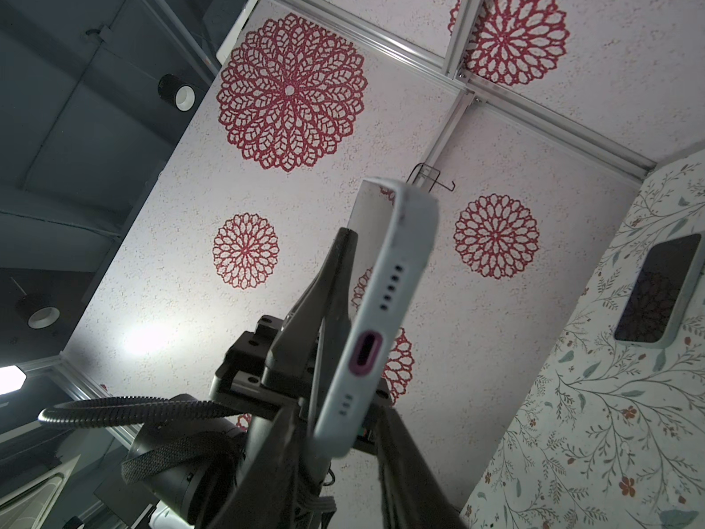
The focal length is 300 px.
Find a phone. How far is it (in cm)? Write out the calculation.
Position in the image: (648, 325)
Endpoints: (640, 346), (682, 236)
Apparent span = √((682 − 640)² + (346 − 236)²) = 118 px
Real span ≈ 15.2 cm
Depth = focal length × real span ÷ apparent span = 300 × 15.2 ÷ 118 = 38.6 cm
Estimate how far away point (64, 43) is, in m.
2.070
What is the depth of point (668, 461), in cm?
28.7
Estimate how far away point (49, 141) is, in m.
2.250
